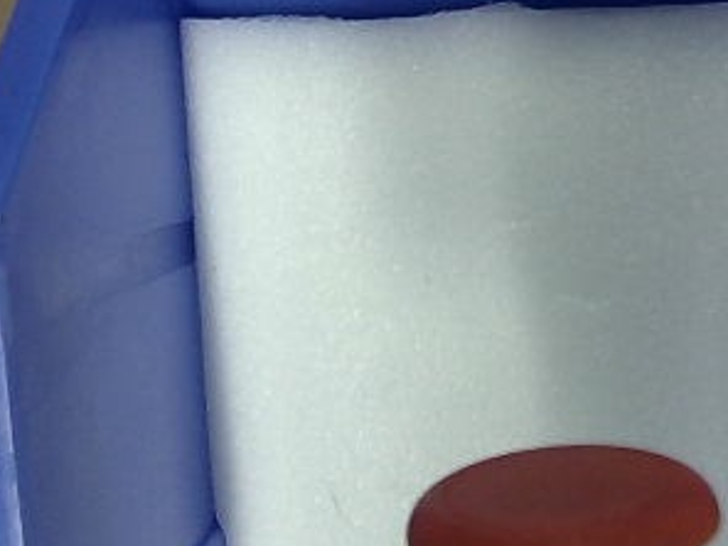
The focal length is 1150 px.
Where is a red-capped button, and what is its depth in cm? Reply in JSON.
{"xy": [576, 532], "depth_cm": 14.0}
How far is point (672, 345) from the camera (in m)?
0.305
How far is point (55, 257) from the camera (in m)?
0.223
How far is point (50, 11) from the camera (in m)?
0.232
